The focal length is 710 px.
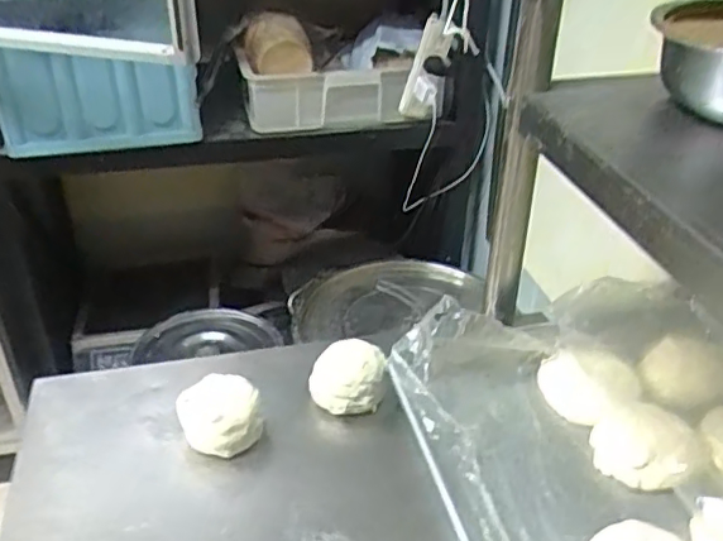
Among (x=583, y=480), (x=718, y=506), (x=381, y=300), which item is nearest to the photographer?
(x=718, y=506)

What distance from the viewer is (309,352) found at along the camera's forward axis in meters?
0.77

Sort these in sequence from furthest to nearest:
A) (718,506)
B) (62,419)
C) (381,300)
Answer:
1. (381,300)
2. (62,419)
3. (718,506)

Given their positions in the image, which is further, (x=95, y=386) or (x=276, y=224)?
(x=276, y=224)

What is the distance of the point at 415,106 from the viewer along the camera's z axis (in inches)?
56.99

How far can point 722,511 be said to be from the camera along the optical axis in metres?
0.58

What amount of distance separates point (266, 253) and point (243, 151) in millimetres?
665

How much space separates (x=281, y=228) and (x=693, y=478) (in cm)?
149.4

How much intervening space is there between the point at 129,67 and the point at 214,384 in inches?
33.14

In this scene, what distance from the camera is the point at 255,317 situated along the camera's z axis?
165.1 cm

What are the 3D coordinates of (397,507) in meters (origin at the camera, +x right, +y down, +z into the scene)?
(0.031, 0.205, 0.613)

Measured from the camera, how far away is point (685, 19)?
74.4 cm

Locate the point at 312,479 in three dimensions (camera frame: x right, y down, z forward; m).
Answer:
(-0.046, 0.198, 0.671)

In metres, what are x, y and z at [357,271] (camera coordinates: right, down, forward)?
(-0.010, 0.001, 1.598)

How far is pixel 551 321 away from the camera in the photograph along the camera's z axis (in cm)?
76.0

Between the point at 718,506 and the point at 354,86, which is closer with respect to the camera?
the point at 718,506

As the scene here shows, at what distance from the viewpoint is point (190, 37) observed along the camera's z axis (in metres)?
1.03

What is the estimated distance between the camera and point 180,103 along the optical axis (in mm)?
1370

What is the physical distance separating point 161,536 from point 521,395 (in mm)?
374

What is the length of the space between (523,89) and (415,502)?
388 millimetres

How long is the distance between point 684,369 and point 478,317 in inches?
9.94

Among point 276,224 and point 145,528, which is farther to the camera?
point 276,224

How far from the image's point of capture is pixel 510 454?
684 mm
